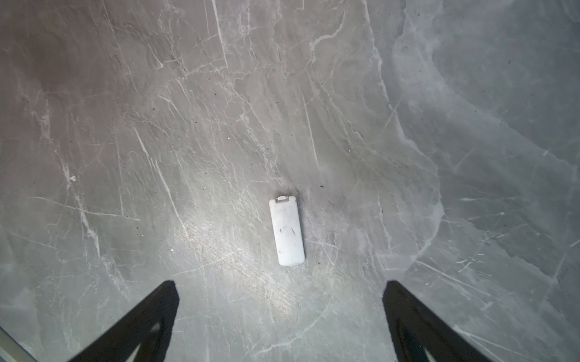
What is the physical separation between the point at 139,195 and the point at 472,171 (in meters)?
0.314

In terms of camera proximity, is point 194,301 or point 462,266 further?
point 194,301

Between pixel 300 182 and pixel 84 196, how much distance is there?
0.236 meters

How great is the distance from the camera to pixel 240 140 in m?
0.198

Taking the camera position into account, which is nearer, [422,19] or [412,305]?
[412,305]

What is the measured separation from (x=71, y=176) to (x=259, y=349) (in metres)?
0.264

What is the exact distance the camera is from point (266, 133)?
19.4cm

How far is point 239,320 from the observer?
20.1cm

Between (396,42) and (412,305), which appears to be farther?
(396,42)

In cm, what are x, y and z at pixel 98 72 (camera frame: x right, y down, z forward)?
(-19.7, -10.3, 21.7)

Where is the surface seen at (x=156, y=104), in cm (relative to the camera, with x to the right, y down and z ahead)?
(-13.0, -6.8, 20.9)

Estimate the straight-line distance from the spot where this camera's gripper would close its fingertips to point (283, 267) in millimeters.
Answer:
105

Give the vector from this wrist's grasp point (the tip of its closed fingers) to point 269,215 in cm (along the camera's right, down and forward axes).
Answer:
(-1.2, -1.4, 10.1)

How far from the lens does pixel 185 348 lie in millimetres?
209

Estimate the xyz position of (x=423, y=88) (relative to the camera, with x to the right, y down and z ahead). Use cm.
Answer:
(12.2, -7.0, 17.6)

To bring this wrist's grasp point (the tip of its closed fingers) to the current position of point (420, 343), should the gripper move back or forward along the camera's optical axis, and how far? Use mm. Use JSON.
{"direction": "back", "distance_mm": 24}

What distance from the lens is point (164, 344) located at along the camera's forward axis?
0.276ft

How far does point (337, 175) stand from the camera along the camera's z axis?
18.7 cm

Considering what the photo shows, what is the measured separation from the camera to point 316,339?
19.1 centimetres

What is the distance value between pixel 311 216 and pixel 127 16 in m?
0.270

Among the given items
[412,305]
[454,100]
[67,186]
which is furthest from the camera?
[67,186]

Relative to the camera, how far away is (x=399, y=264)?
0.181 metres

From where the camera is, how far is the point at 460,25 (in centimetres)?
17.2

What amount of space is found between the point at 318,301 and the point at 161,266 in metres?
0.162

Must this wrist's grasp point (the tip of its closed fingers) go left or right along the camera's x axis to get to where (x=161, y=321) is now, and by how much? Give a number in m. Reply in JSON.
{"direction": "left", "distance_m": 0.048}

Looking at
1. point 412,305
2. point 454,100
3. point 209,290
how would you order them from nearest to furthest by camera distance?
1. point 412,305
2. point 454,100
3. point 209,290

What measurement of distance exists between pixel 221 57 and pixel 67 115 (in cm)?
18.5
